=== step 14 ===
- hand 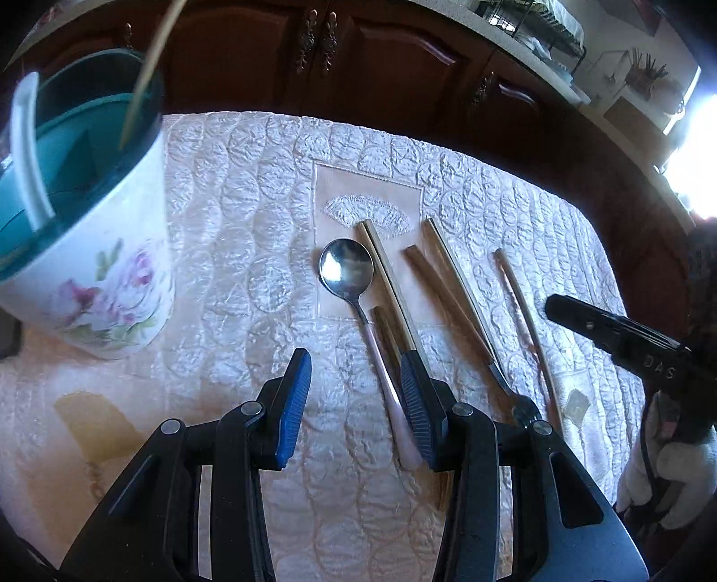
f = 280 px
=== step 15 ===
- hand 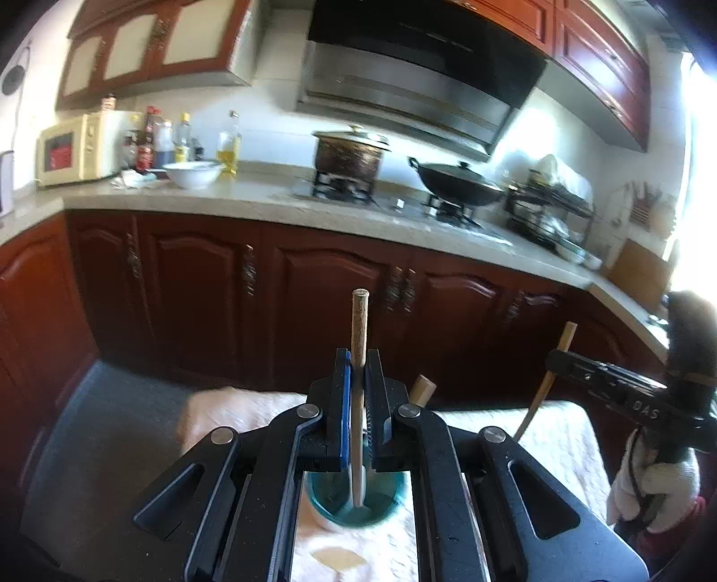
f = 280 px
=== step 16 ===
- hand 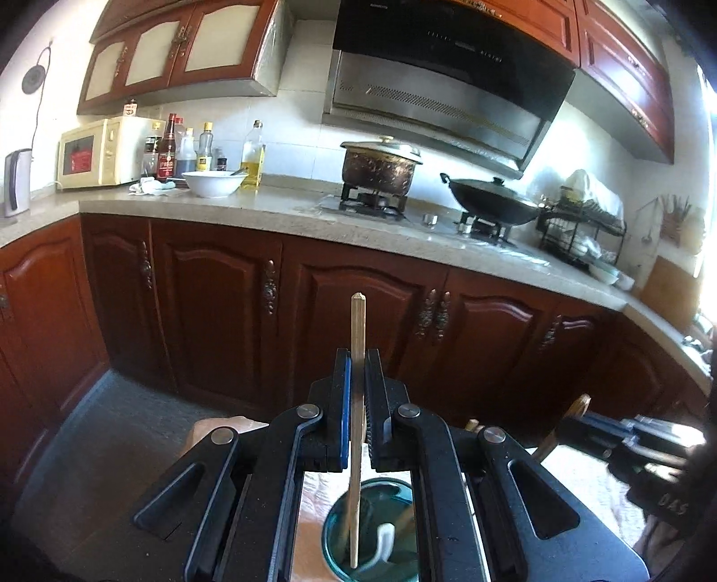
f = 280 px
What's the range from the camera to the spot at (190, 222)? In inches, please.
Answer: 23.1
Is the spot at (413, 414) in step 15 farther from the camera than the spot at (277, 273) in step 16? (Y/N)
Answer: N.
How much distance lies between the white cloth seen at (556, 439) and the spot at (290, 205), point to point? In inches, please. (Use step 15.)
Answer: 32.5
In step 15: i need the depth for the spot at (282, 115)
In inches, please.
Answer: 37.7
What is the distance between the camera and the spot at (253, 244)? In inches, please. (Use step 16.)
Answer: 24.1
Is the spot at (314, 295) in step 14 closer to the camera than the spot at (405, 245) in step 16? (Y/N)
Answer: Y.
